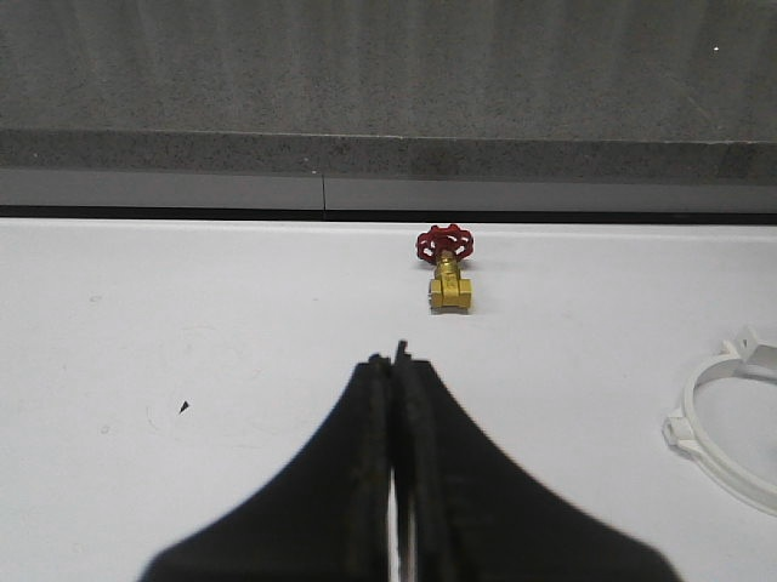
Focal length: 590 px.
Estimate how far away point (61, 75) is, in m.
0.624
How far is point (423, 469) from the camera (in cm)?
7.5
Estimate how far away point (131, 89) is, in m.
0.604
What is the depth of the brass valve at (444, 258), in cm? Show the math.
Physical span ≈ 7.1 cm
Endpoints: (444, 228), (444, 307)
Span in the image = 307 - 228 = 79 px
Distance from the camera = focal length * physical span / span in the image = 590 * 7.1 / 79 = 53.0 cm
